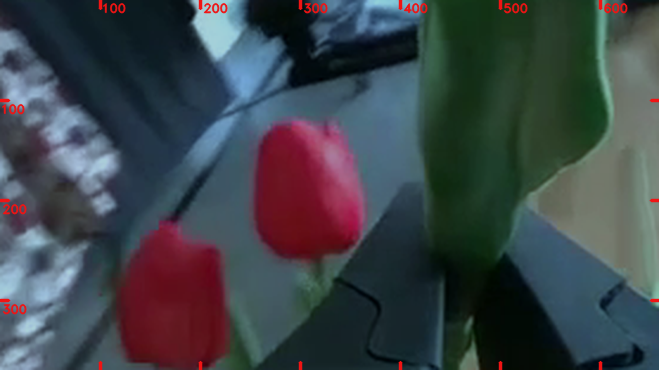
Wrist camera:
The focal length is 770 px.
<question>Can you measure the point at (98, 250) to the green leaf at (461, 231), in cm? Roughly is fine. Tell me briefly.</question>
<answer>That's roughly 271 cm.</answer>
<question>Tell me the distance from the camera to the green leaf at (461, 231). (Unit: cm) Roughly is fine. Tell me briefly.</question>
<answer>Roughly 8 cm.</answer>
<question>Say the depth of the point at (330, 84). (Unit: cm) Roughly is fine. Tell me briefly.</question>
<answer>Somewhere near 110 cm.</answer>
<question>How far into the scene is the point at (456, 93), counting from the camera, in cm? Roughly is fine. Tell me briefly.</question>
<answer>The camera is 8 cm from the point at (456, 93).</answer>
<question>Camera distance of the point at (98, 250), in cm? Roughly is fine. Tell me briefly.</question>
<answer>The depth is 267 cm.</answer>
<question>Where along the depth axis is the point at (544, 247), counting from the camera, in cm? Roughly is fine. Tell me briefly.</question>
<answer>About 8 cm from the camera.</answer>
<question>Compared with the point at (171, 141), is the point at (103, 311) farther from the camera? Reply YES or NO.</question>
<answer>NO</answer>
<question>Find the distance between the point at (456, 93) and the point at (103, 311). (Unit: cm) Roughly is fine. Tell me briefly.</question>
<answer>The distance is about 249 cm.</answer>
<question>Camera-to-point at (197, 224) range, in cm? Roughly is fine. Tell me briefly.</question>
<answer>It's roughly 263 cm from the lens.</answer>
